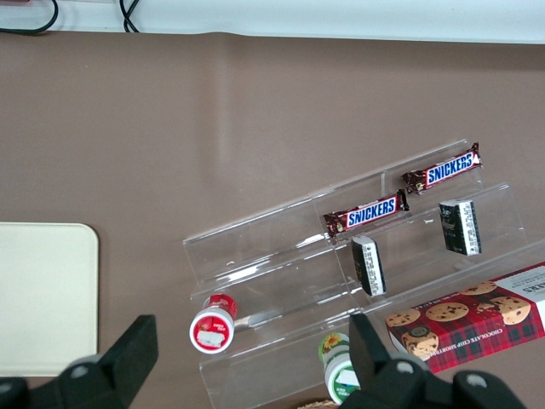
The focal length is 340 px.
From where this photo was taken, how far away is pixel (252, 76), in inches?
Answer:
Depth: 22.5 in.
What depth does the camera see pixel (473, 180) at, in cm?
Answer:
Roughly 58.1 cm.
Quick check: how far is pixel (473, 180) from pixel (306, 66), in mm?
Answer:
They're about 347 mm apart.
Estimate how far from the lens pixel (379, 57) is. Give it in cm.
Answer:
Its depth is about 58.3 cm.
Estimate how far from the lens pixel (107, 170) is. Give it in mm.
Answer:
563 mm, roughly.
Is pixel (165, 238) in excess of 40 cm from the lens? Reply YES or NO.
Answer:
YES
